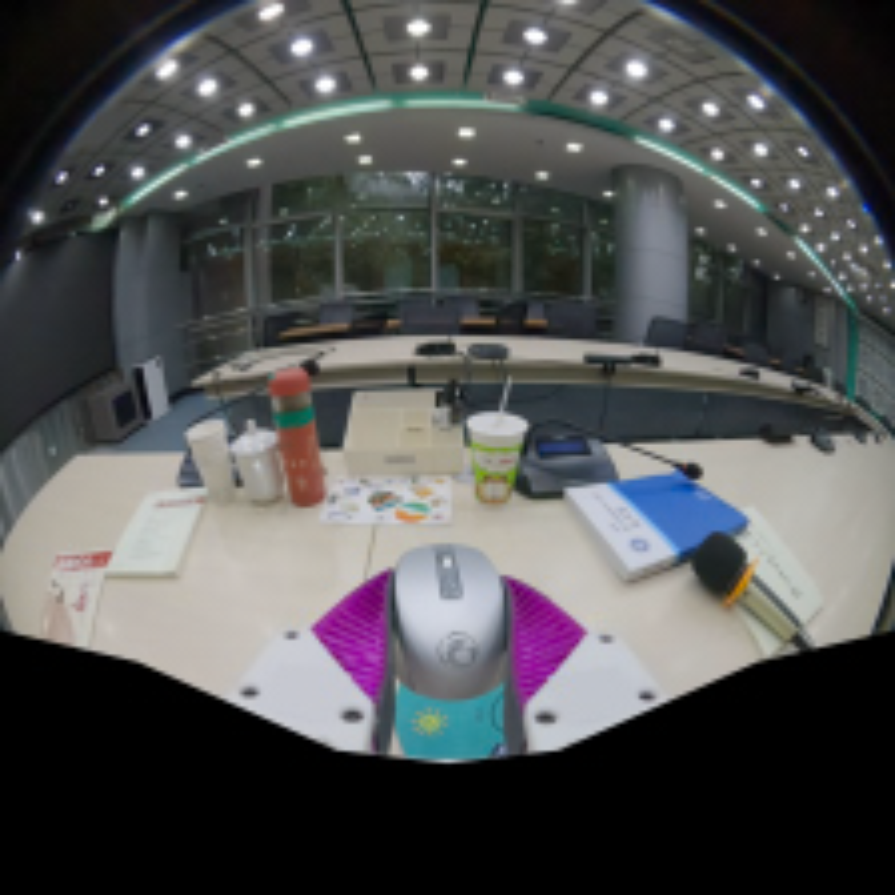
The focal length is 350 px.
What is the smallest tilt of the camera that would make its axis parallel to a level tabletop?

Around 25 degrees

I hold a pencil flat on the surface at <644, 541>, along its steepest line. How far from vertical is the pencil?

Around 89 degrees

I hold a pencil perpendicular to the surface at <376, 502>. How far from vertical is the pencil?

Around 1 degree

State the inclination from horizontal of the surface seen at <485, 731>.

Around 0 degrees

